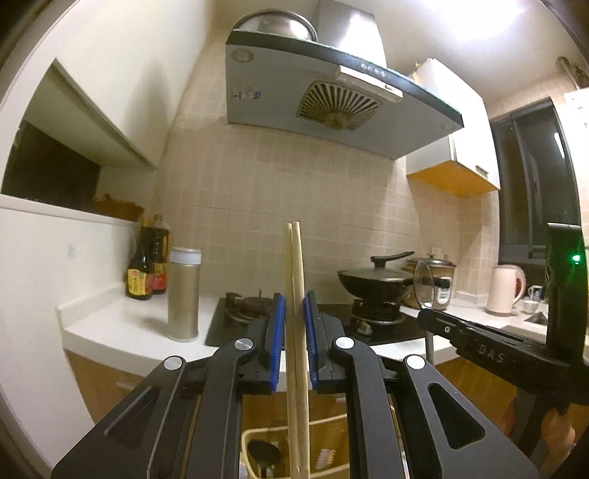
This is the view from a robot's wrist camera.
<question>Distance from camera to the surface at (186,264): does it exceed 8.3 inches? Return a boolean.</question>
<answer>true</answer>
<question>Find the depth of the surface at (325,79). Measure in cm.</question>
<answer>approximately 64.4 centimetres</answer>
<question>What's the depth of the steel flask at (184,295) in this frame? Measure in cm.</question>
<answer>approximately 43.0 centimetres</answer>
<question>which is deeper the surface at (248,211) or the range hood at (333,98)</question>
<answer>the surface at (248,211)</answer>
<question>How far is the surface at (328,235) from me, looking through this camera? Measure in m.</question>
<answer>approximately 1.031 metres</answer>
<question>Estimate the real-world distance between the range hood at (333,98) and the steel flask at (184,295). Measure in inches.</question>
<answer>approximately 31.9 inches</answer>
